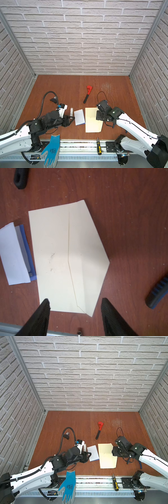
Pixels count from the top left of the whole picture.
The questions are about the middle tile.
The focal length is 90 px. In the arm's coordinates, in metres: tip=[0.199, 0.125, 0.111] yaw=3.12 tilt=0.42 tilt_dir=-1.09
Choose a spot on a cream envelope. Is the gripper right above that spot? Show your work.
Cream envelope: at (67, 258)
Where the gripper would land: (84, 270)
Offset right in the image ≈ -0.037 m
Offset up in the image ≈ 0.022 m
Image right, in the arm's axes = (cos(yaw), sin(yaw)) = (cos(3.12), sin(3.12)) = (-1.000, 0.022)
Image up, in the arm's axes = (-sin(yaw), cos(yaw)) = (-0.022, -1.000)
Move = offset right · image right + offset up · image up = -0.037 · (-1.000, 0.022) + 0.022 · (-0.022, -1.000) = (0.037, -0.023) m
Goal = tip + move = (0.199, 0.125) + (0.037, -0.023) = (0.236, 0.102) m
Length of the move = √(0.037² + (-0.023)²) = 0.044 m
Lined up (within 0.02 m)? 0.044 ≥ 0.02, so no
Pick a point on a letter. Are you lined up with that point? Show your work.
Letter: at (12, 255)
Where the gripper would land: (84, 270)
Offset right in the image ≈ -0.170 m
Offset up in the image ≈ 0.025 m
Image right, in the arm's axes = (cos(yaw), sin(yaw)) = (cos(3.12), sin(3.12)) = (-1.000, 0.022)
Image up, in the arm's axes = (-sin(yaw), cos(yaw)) = (-0.022, -1.000)
Move = offset right · image right + offset up · image up = -0.170 · (-1.000, 0.022) + 0.025 · (-0.022, -1.000) = (0.169, -0.029) m
Goal = tip + move = (0.199, 0.125) + (0.169, -0.029) = (0.368, 0.096) m
Length of the move = √(0.169² + (-0.029)²) = 0.171 m
Lined up (within 0.02 m)? 0.171 ≥ 0.02, so no
